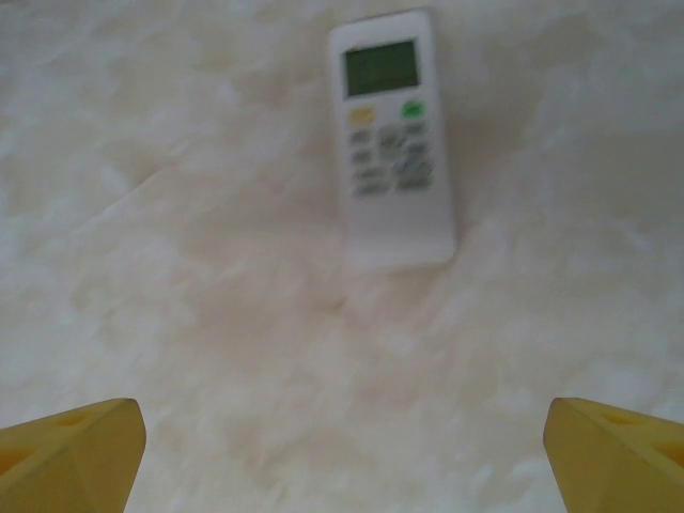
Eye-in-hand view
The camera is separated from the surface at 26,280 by 25.6 centimeters.
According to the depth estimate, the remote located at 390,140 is 20.8 centimeters from the camera.
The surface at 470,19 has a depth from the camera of 22.6 centimeters.
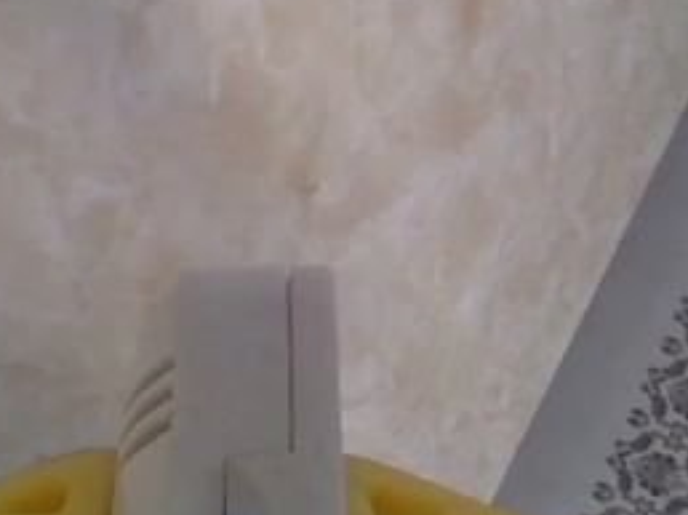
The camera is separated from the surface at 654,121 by 76.6 centimeters.
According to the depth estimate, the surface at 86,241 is 34.5 centimeters from the camera.
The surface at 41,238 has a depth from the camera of 32.8 centimeters.
